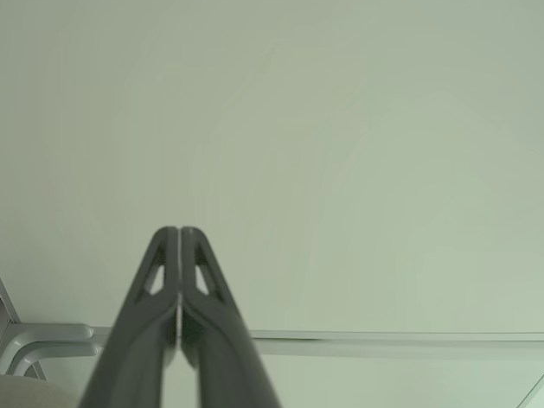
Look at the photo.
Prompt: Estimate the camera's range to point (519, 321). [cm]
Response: 91.0

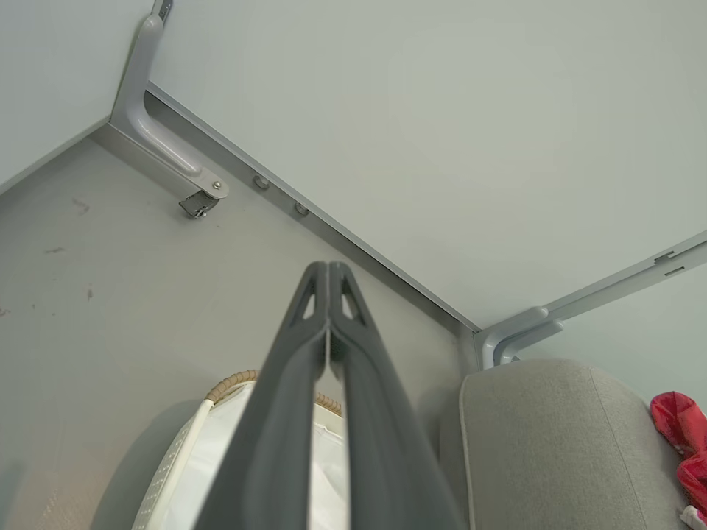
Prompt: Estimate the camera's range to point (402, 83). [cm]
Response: 56.6

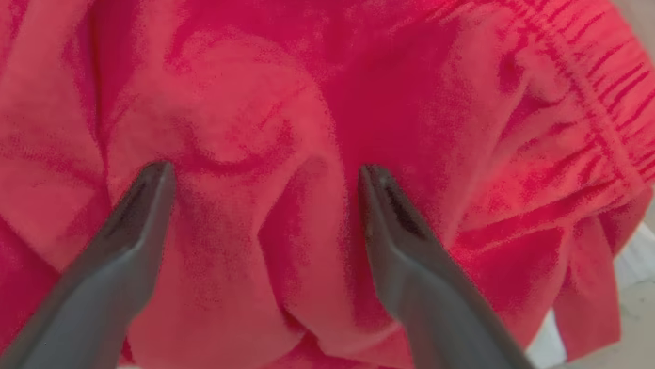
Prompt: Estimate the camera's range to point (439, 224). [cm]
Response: 10.4

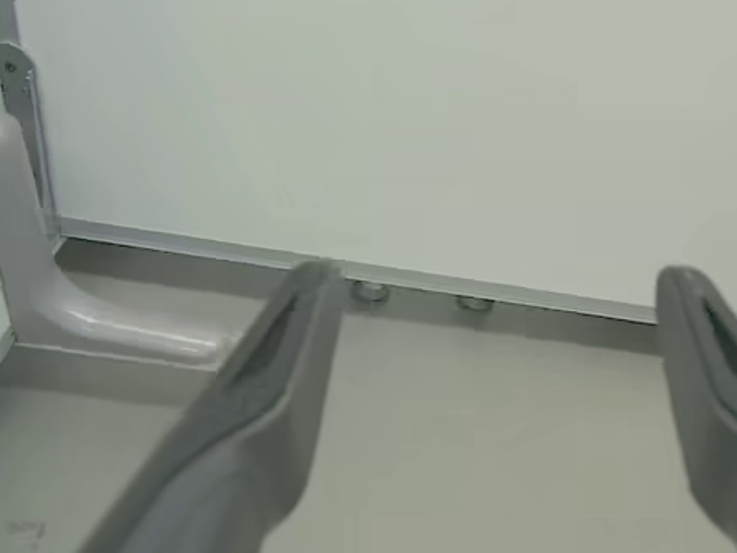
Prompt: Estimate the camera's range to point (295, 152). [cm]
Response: 66.8

